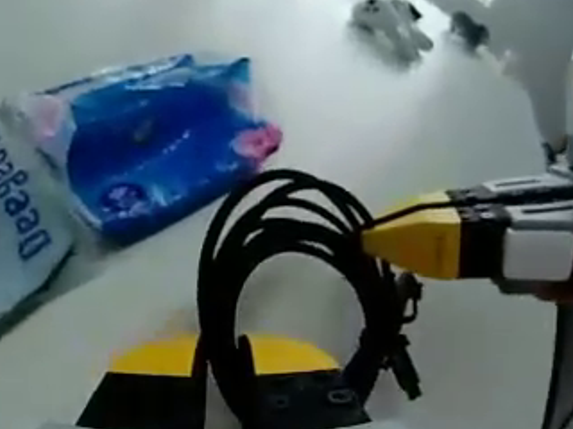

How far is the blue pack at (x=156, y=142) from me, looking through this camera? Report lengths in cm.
Approximately 18.5 cm.
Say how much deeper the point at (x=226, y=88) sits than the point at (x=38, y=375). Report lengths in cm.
Approximately 10.6 cm.
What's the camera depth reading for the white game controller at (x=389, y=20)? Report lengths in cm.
Approximately 52.4 cm.
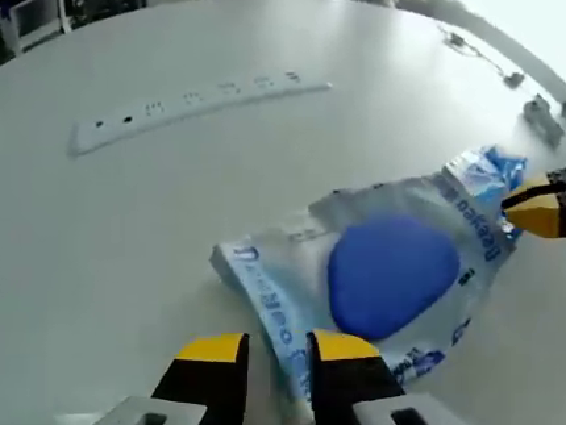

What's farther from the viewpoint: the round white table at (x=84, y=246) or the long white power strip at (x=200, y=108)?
The long white power strip.
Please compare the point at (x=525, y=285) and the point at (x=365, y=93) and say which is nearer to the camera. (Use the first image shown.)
The point at (x=525, y=285).
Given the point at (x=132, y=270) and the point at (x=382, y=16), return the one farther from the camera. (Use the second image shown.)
The point at (x=382, y=16).
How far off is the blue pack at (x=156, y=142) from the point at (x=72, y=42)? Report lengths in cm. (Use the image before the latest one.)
Approximately 12.6 cm.
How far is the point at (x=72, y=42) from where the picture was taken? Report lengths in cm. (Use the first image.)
Approximately 22.1 cm.
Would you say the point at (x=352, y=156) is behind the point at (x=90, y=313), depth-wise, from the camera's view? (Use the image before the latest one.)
Yes.
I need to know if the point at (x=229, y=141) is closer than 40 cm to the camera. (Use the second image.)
Yes.
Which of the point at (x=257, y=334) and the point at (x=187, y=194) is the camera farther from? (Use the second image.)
The point at (x=187, y=194).
